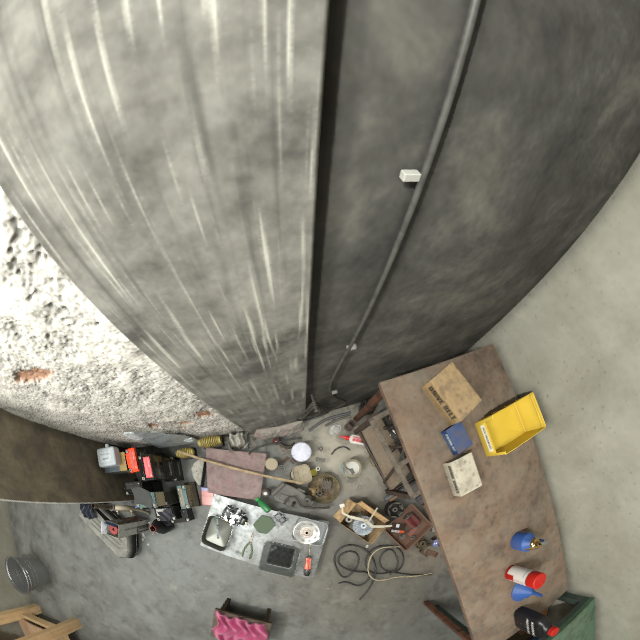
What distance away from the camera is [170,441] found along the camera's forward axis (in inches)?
47.90

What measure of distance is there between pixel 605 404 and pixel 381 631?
62.38 inches

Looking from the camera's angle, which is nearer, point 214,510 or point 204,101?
point 204,101

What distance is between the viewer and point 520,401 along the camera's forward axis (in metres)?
0.911

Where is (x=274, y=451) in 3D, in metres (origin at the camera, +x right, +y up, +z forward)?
(-0.243, -0.701, 1.405)

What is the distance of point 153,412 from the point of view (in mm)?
834

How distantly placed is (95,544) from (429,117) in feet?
7.497

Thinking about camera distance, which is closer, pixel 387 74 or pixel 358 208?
pixel 387 74

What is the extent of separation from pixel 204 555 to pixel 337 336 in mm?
1436

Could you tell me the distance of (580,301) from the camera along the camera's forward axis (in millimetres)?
624

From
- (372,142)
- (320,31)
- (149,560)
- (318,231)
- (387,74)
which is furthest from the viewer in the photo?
(149,560)

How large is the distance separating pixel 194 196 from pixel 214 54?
0.444ft

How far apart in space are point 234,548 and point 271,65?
165.5 cm

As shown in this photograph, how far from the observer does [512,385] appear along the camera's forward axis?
99.3 cm

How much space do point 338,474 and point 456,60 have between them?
1.598 metres

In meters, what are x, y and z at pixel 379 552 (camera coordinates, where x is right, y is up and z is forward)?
(0.315, -1.229, 1.142)

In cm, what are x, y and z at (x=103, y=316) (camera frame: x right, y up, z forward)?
(-34.4, 0.6, 36.5)

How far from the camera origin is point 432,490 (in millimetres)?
792

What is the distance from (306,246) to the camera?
0.347m

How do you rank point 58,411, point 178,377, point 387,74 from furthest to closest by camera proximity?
point 58,411
point 178,377
point 387,74

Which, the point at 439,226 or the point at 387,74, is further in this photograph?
the point at 439,226

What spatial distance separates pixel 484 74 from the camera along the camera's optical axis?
191 mm

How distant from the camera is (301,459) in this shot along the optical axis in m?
1.317
